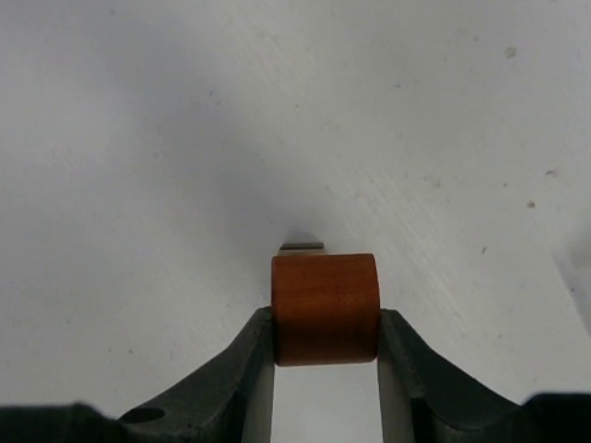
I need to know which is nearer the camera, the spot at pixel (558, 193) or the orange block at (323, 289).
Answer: The orange block at (323, 289).
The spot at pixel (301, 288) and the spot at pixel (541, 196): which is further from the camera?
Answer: The spot at pixel (541, 196).
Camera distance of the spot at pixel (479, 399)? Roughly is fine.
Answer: About 7 centimeters.
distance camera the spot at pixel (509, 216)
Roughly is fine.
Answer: About 35 centimeters.
